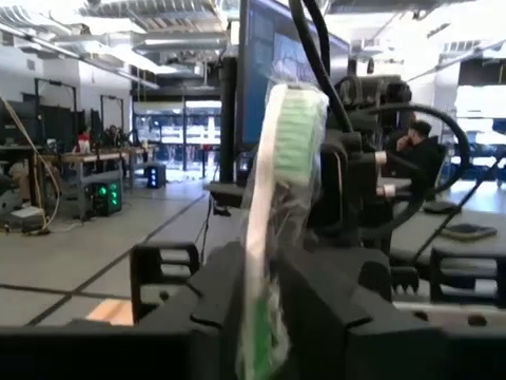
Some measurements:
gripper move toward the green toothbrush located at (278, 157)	Right: 0.007m, up: 0.029m and forward: 0.010m.
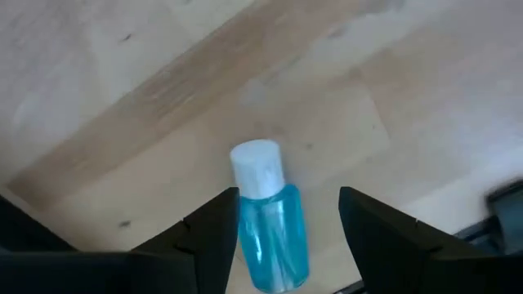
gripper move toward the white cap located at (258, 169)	Left: 0.013m, up: 0.001m and forward: 0.024m.
